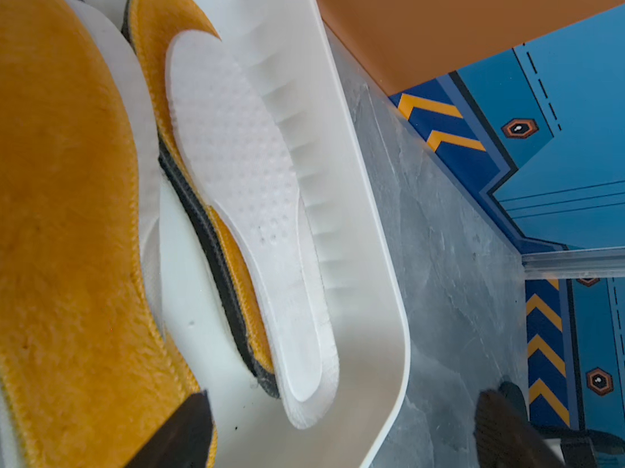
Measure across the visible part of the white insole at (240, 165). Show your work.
True size ≈ 23.5 cm
Edge pixels: (185, 31), (334, 396)
Size in pixels = √((334 - 185)² + (396 - 31)²) = 394 px
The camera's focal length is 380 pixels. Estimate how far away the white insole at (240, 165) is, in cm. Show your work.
Depth = focal length · true size / size in pixels = 380 · 23.5 / 394 = 22.7 cm
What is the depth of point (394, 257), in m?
0.426
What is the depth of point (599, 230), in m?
0.715
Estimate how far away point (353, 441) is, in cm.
24.3
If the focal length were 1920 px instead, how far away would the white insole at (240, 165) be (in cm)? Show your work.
Depth = focal length · true size / size in pixels = 1920 · 23.5 / 394 = 114.5 cm
